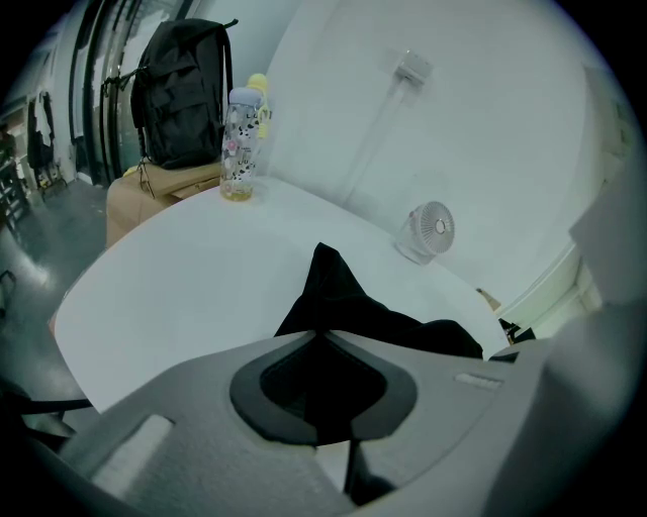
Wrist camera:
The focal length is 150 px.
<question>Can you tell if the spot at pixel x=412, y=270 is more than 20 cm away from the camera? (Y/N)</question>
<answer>Y</answer>
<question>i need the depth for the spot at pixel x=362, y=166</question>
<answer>roughly 44.1 cm</answer>
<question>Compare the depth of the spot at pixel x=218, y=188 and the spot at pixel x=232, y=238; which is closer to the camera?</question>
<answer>the spot at pixel x=232, y=238</answer>
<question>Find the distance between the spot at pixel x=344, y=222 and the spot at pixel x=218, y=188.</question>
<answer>roughly 33.3 cm</answer>
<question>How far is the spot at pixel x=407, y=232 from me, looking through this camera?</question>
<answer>roughly 38.3 cm</answer>
